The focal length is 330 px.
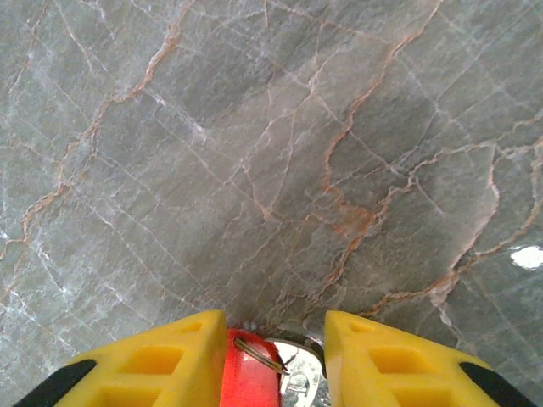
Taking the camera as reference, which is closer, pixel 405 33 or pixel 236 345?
pixel 405 33

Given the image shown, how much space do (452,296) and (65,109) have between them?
12.4cm

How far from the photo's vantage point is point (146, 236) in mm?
104

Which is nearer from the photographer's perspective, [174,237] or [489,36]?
[489,36]

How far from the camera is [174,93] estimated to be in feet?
0.305

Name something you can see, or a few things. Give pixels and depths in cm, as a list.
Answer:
- key [250, 373]: 9.8 cm

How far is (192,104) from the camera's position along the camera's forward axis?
0.092 meters

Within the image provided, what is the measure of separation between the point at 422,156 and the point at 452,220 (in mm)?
17

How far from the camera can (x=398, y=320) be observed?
87mm

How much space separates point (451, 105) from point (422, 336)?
5.8 centimetres

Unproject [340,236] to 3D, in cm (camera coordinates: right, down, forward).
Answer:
(1.7, 1.0, 8.7)

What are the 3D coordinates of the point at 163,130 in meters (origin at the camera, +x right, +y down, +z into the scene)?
(-0.032, -0.020, 0.096)

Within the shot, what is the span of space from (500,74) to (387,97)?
24 millimetres

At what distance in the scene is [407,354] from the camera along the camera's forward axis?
0.229 ft

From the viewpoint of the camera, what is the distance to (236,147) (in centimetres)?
9.1

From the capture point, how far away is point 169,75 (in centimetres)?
9.3

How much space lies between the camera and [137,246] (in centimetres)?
10.5
